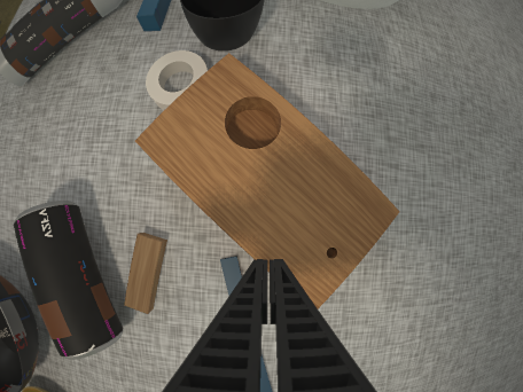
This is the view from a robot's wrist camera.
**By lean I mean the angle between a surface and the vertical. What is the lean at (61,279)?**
54°

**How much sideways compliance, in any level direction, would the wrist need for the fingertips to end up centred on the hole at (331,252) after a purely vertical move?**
5 cm

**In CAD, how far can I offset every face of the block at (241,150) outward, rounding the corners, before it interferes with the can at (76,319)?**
8 cm

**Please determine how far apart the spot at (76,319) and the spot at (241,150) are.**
18 cm

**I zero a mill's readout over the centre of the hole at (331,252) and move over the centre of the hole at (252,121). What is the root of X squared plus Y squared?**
11 cm

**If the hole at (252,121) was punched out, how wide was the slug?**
4 cm

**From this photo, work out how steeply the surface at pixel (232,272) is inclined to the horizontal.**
1°

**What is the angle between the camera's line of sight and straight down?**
5°

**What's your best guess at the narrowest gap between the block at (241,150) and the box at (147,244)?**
4 cm

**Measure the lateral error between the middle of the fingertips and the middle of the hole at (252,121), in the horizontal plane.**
10 cm

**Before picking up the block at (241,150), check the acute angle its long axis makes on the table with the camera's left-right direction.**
43°

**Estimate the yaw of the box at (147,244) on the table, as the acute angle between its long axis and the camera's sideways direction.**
75°

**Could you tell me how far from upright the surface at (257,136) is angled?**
90°

